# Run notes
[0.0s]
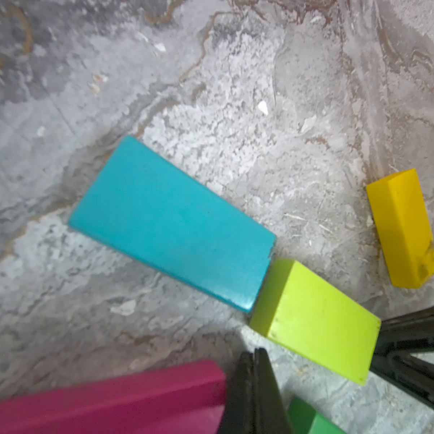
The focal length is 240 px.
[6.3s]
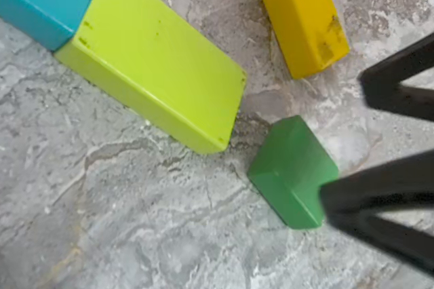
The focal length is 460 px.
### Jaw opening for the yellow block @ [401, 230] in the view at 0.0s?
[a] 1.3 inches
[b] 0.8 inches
[a] 1.3 inches

